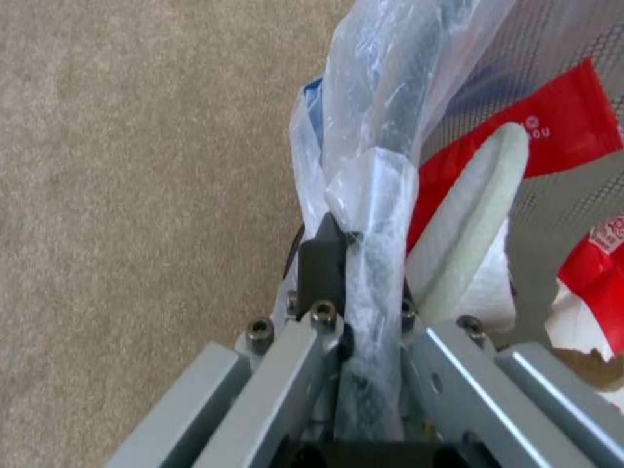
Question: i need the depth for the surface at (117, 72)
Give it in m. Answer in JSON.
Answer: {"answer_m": 0.421}

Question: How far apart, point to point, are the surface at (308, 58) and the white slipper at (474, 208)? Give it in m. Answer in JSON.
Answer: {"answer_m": 0.385}

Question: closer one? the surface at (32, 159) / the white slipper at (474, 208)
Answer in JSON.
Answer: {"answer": "white slipper at (474, 208)"}

